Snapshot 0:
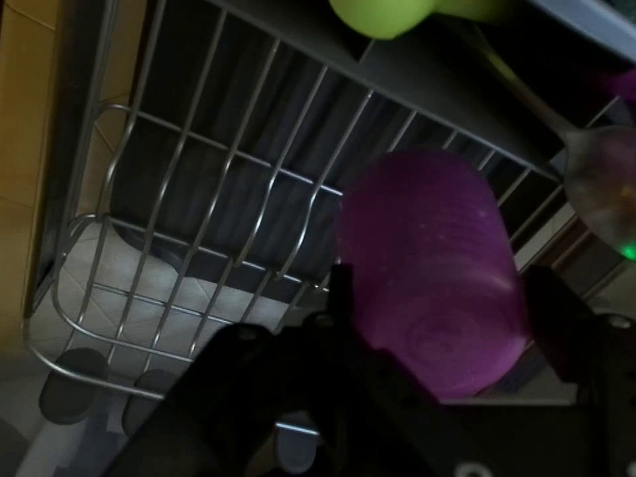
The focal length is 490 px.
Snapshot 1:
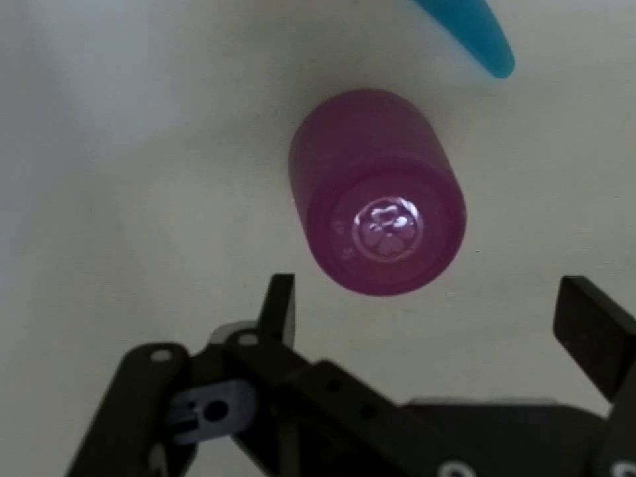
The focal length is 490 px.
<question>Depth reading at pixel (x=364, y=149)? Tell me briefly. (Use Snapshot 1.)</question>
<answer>Pixel (x=364, y=149) appears at a camera distance of 0.159 m.</answer>
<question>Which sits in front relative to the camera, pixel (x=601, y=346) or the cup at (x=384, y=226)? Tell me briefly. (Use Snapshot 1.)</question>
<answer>Checking pixel (x=601, y=346) against the cup at (x=384, y=226), the one with less depth is pixel (x=601, y=346).</answer>
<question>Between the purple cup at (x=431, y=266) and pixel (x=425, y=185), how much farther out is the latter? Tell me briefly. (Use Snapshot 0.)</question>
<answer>Behind the purple cup at (x=431, y=266), at a greater camera distance, sits pixel (x=425, y=185), by 0.028 m.</answer>
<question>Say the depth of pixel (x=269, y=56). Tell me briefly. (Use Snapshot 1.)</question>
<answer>From the lens, pixel (x=269, y=56) is about 0.224 m away.</answer>
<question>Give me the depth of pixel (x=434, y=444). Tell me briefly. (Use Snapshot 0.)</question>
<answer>Pixel (x=434, y=444) has a depth from the camera of 0.073 m.</answer>
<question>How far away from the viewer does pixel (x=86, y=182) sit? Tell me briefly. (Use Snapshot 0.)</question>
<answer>The distance between the lens and pixel (x=86, y=182) is 0.341 m.</answer>
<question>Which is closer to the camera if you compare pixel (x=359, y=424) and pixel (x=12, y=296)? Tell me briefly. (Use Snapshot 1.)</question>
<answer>Of pixel (x=359, y=424) and pixel (x=12, y=296), the shallower in depth is pixel (x=359, y=424).</answer>
